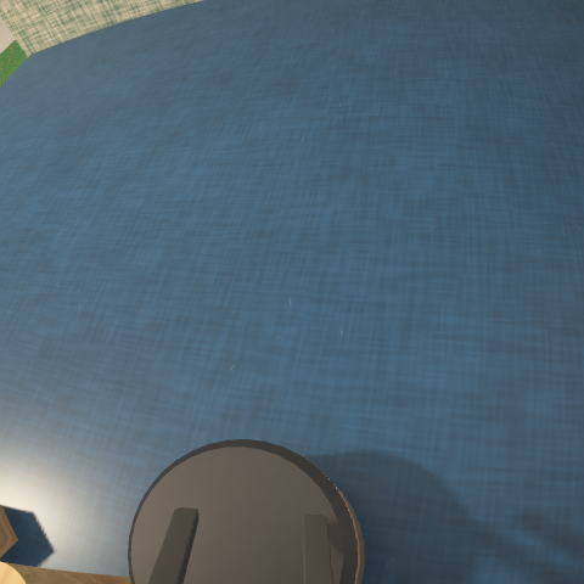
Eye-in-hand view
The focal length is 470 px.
How close are the fingertips to the point at 286,312, distance-wise (centimeters)? Roughly is fine.
12 cm
Determine the left-right offset of the point at 73,517 from the fingertips. Give it in centimeters. Roughly is fine.
9 cm to the left
How far forward along the gripper's pointing direction does the point at 73,517 sit relative to the gripper's fingertips (centimeters)? Roughly is fine.
5 cm
Which vertical adjustment, up or down in the camera picture, aims the jaws straight at the point at 73,517?
Down
